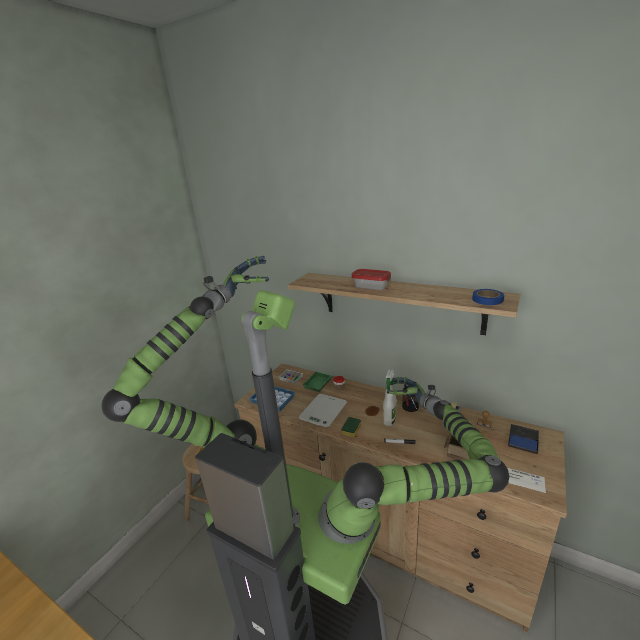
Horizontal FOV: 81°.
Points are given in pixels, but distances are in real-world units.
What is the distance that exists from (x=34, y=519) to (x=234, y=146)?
1983mm

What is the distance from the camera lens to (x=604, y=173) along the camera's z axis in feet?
4.013

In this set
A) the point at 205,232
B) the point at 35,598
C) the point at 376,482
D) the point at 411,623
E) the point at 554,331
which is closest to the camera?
the point at 376,482

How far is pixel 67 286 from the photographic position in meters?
1.650

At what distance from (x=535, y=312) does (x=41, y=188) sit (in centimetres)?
206.8

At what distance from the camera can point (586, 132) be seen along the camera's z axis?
3.952ft

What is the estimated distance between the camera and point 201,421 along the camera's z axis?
1.199m

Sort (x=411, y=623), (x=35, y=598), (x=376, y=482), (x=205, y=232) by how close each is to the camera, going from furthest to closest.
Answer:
(x=205, y=232) → (x=411, y=623) → (x=35, y=598) → (x=376, y=482)

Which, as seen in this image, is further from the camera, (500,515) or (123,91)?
(123,91)

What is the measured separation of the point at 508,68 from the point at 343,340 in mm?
1338

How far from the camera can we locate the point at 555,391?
1585 mm

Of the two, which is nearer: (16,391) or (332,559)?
(332,559)

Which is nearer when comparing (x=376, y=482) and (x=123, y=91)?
(x=376, y=482)

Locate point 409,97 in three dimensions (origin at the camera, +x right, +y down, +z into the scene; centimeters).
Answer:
(34.1, -84.7, 141.1)

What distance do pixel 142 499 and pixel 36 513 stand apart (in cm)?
58.1

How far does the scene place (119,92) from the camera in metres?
1.725

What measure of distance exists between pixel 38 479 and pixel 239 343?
122.3 centimetres

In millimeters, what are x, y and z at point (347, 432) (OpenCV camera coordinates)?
(125, 511, 1684)

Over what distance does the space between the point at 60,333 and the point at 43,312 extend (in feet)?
0.389

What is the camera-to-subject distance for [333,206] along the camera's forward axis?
1.745 m

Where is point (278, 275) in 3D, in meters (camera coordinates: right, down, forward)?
(-0.232, -0.249, 2.076)

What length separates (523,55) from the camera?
120.5 cm

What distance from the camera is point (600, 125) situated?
1181 mm
